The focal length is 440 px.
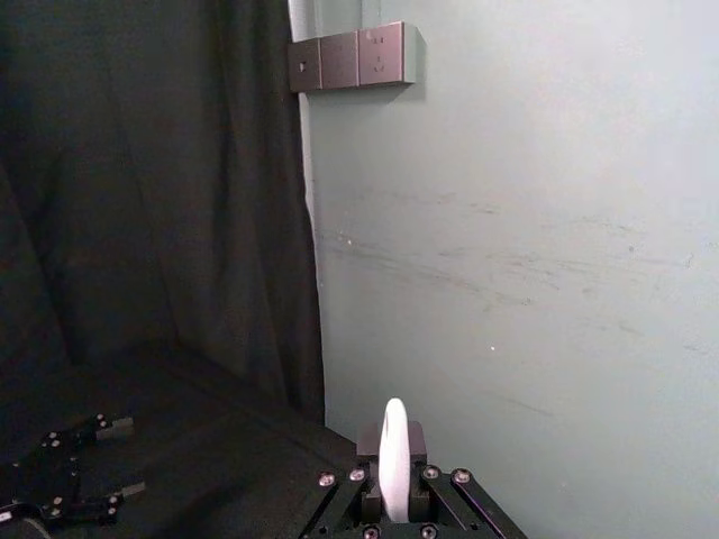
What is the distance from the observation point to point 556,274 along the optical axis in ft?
2.212

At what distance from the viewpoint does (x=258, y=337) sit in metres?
1.022

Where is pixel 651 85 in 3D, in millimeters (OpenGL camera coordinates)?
(360, 227, -540)

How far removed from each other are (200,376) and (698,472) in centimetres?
78.4

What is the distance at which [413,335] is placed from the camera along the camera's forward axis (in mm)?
881

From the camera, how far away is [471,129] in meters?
0.697

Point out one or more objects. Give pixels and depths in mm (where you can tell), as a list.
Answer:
- spoon handle [393,460]
- dark curtain [147,202]: 828 mm
- grey socket strip [354,57]: 754 mm

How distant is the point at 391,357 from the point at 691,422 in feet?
1.683

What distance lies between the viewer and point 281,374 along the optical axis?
1.056m

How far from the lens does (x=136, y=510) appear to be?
0.508 m

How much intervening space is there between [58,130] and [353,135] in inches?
19.61

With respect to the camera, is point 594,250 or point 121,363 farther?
point 121,363

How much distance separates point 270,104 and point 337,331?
20.05 inches

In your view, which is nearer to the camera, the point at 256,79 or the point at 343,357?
the point at 256,79

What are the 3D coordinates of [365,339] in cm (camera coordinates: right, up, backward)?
(1.5, -15.3, -97.1)

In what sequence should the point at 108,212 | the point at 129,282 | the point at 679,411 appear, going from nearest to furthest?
the point at 679,411, the point at 108,212, the point at 129,282

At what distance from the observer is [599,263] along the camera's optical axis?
63.2cm

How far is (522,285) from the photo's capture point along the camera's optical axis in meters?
0.712
